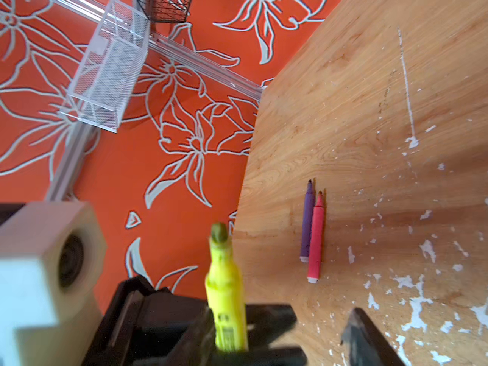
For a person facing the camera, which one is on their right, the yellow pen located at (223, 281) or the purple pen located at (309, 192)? the yellow pen
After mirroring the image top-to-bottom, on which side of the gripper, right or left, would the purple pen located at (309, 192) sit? right
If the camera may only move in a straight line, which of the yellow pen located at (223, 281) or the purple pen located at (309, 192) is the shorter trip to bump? the yellow pen
